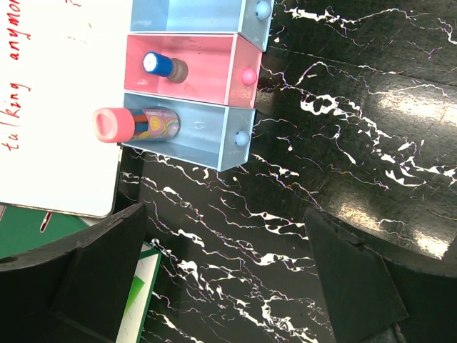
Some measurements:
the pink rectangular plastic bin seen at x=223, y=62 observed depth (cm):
37.8
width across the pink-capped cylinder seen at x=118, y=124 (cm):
3.7
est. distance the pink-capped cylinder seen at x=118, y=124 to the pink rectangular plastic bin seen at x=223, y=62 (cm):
16.3
